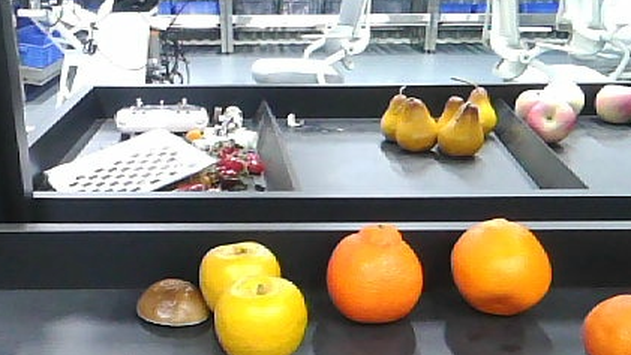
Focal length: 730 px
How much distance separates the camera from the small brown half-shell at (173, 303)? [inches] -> 28.2
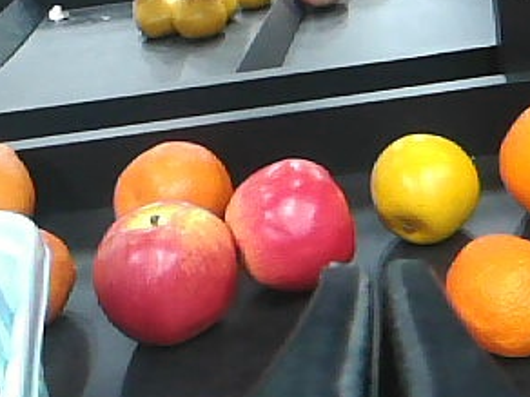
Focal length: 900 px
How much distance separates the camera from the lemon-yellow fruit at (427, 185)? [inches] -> 25.3
